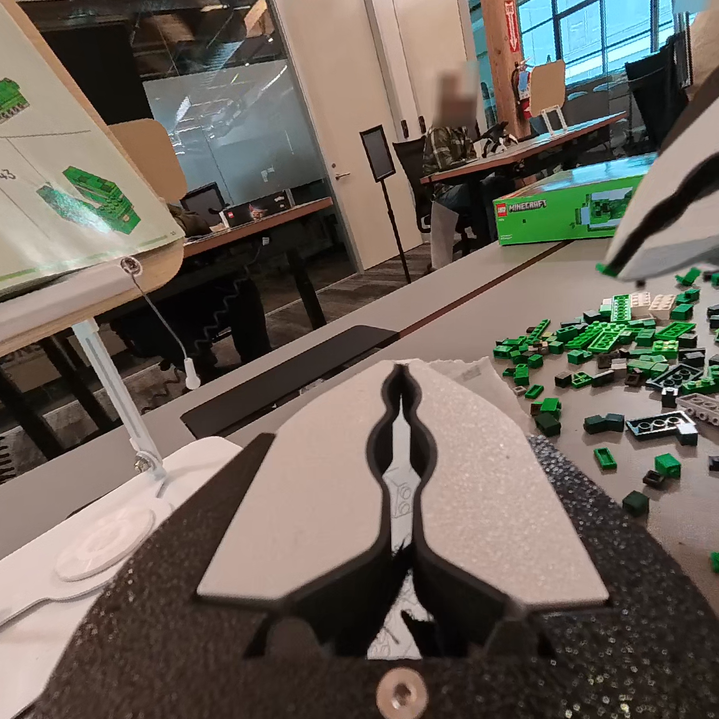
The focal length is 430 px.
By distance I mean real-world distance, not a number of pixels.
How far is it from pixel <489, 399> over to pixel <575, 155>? 3.09 m
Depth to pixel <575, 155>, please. 2.72 m
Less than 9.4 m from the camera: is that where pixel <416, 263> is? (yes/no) Yes
